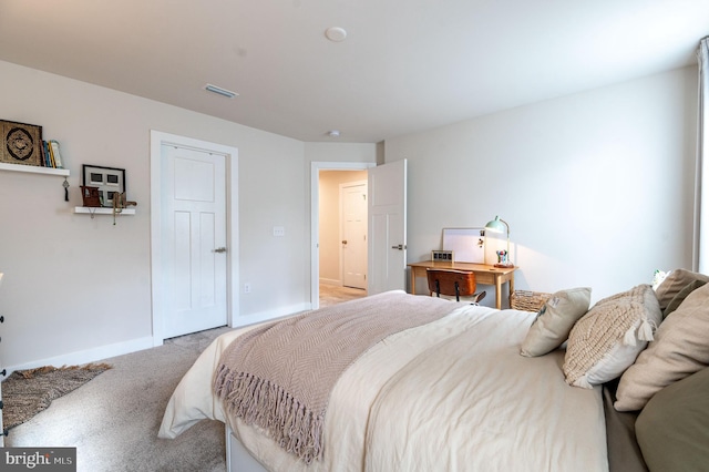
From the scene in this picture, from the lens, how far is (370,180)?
4.47 meters

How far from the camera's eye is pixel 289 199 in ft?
14.4

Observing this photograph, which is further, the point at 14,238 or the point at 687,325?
the point at 14,238

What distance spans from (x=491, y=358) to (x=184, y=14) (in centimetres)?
244

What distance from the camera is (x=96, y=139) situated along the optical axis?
2838 mm

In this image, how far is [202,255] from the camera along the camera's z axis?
3629 mm

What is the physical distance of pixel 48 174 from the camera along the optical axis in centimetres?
258

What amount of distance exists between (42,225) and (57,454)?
200 cm

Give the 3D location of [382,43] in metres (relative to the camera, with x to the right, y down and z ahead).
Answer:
(0.19, -1.32, 2.19)

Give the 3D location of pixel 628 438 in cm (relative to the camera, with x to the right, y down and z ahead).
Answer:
(61, 45, 71)

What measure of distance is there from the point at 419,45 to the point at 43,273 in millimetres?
3424

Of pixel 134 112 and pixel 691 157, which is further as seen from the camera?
pixel 134 112

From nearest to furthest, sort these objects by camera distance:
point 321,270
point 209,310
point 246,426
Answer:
point 246,426, point 209,310, point 321,270

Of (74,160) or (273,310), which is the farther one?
(273,310)

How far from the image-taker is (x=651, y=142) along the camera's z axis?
2.71 m

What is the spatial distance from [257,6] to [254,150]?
2293mm

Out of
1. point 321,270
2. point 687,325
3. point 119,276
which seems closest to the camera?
point 687,325

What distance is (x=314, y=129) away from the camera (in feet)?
13.0

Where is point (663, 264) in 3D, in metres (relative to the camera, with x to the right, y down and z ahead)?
(2.60, 0.24, 2.69)

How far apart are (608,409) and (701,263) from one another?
2.33 metres

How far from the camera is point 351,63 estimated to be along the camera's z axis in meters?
2.44

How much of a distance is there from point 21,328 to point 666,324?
3859 mm

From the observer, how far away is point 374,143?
4.59 meters
